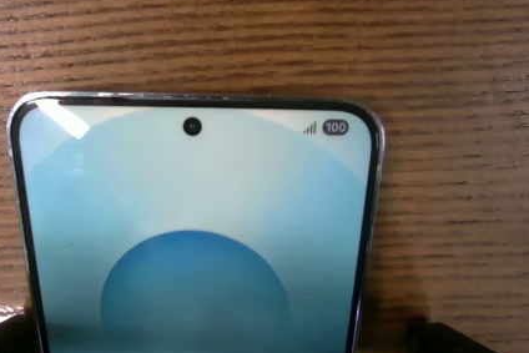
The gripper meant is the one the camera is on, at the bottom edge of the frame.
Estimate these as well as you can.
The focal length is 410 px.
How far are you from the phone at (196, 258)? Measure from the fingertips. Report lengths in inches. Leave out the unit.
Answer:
1.0
